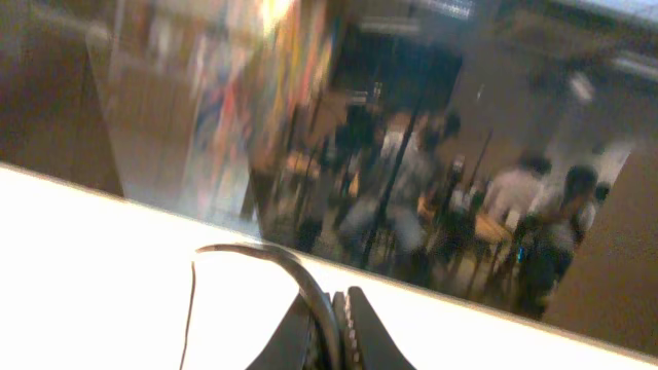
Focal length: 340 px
the surface at x=128, y=112 depth - 593 mm
the surface at x=627, y=339 depth - 626 mm
the surface at x=163, y=76 depth - 582 mm
the surface at x=59, y=301 depth - 477 mm
the surface at x=489, y=288 depth - 621 mm
the surface at x=234, y=122 depth - 592 mm
measured depth of the surface at x=614, y=263 - 605 mm
